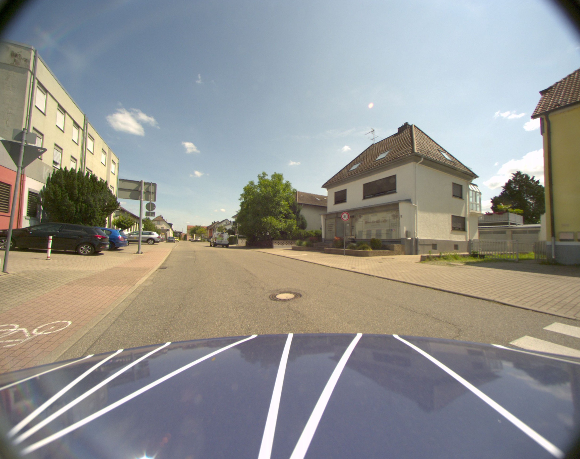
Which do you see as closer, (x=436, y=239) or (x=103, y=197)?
(x=103, y=197)

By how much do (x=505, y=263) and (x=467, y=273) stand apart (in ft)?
21.0

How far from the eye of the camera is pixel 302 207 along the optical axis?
30.1m

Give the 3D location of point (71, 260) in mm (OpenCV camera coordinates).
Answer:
(-9916, 1285, 9209)

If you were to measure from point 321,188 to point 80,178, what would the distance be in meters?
20.8

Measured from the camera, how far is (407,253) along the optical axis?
48.5 ft

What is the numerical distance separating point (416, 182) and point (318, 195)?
21719mm

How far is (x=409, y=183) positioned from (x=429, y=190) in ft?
7.22

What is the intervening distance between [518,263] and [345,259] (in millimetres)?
9720

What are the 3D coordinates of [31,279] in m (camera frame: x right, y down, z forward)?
(-7.25, 1.33, 5.69)

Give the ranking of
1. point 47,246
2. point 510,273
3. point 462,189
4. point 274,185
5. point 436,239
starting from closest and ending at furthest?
point 510,273 → point 47,246 → point 436,239 → point 462,189 → point 274,185

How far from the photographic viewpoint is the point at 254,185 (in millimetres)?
26311

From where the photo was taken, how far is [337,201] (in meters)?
22.7

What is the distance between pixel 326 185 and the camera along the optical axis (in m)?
23.6

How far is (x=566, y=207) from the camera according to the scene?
30.0 ft

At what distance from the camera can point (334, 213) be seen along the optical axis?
21028mm

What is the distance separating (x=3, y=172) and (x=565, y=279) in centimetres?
2405

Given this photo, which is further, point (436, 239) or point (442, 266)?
point (436, 239)

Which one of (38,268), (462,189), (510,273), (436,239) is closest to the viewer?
(38,268)

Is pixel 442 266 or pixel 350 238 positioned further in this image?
pixel 350 238

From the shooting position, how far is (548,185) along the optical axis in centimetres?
961

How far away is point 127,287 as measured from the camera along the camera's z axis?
608 centimetres

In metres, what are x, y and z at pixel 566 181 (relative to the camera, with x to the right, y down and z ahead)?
(12.42, -2.26, 9.18)
